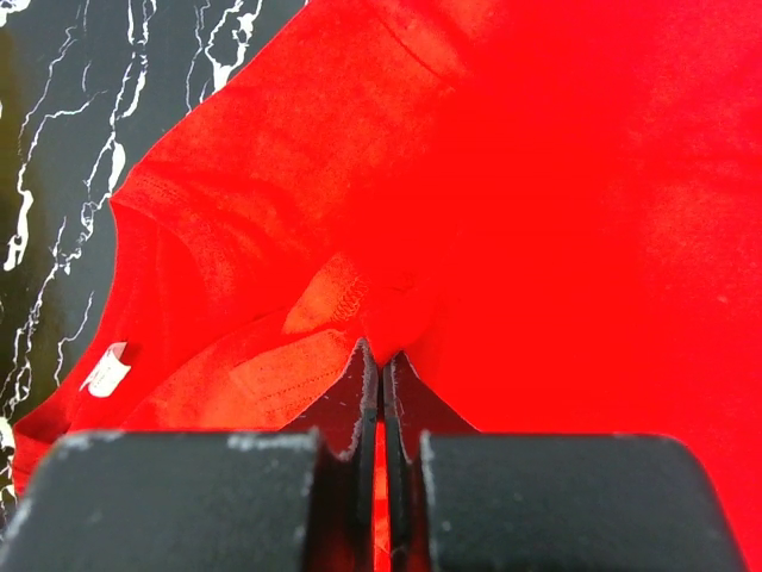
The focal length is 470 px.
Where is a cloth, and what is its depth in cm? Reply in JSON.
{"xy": [498, 190], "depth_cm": 20.9}
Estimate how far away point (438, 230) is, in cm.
21.7
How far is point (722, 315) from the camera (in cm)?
18.9
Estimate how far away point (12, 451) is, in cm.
29.7
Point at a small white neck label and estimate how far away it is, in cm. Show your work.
Position in the image: (110, 372)
Edge pixels: (98, 362), (122, 379)
Size in the image = √((122 - 98)² + (379 - 362)²) = 29 px
True size ≈ 1.6 cm
Depth = focal length × true size / size in the image = 470 × 1.6 / 29 = 25.9 cm
